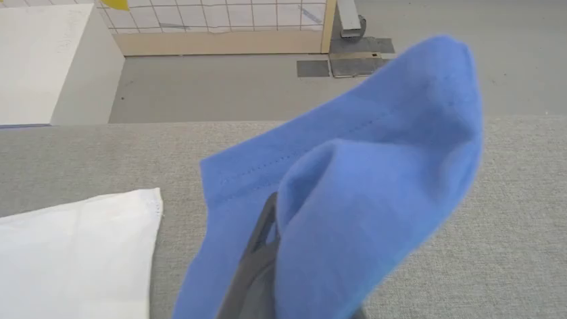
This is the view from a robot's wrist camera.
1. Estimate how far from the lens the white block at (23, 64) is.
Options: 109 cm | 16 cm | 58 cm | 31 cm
58 cm
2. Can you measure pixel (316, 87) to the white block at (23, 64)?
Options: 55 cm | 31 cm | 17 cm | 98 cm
55 cm
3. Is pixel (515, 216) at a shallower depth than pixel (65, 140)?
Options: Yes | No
Yes
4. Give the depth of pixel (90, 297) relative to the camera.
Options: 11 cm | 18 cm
18 cm
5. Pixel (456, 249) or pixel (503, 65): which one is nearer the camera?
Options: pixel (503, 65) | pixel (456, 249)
pixel (456, 249)
